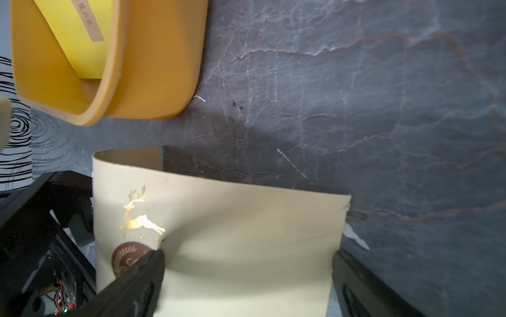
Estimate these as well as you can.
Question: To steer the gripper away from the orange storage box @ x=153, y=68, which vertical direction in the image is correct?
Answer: Down.

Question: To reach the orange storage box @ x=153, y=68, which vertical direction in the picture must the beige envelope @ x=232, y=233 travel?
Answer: Up.

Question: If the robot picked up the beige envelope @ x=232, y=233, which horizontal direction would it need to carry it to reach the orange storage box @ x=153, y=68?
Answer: Left.

